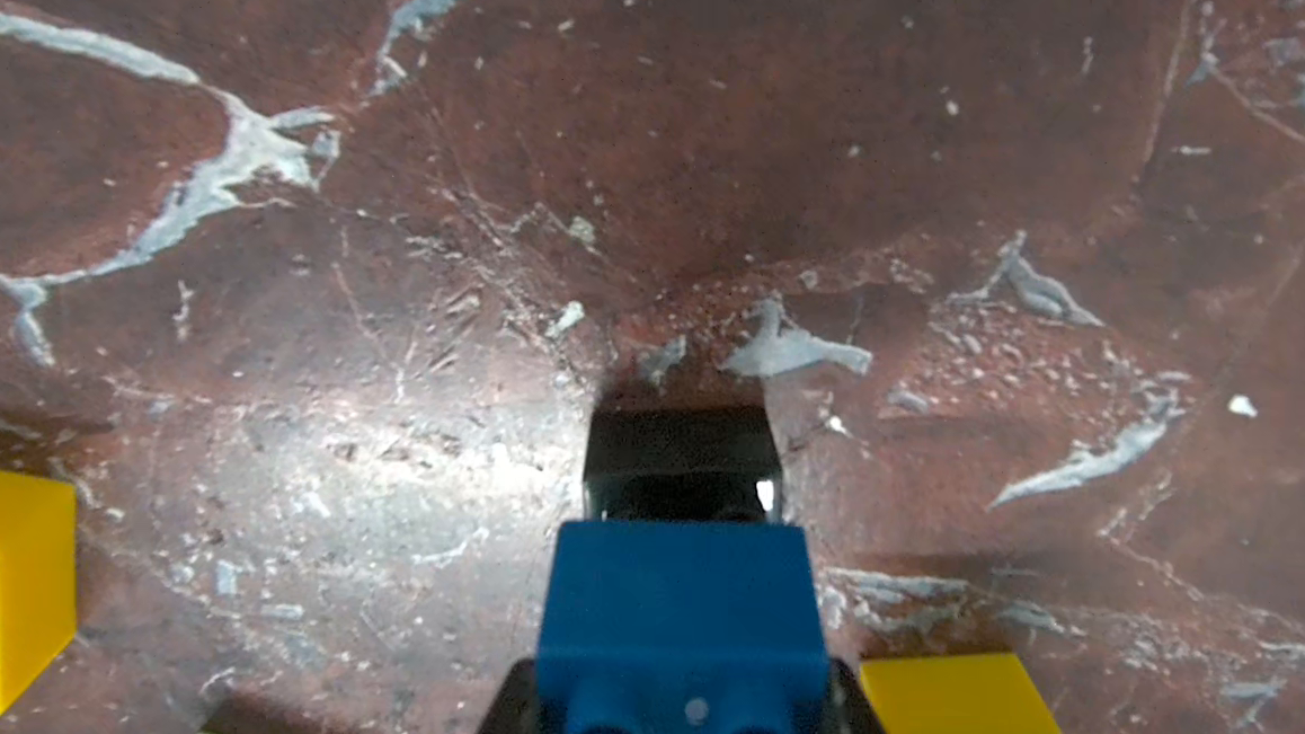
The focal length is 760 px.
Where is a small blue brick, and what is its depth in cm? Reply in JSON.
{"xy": [681, 656], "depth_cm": 8.4}
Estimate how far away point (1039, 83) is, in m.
0.123
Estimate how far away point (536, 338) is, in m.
0.133
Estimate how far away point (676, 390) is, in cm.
13.6
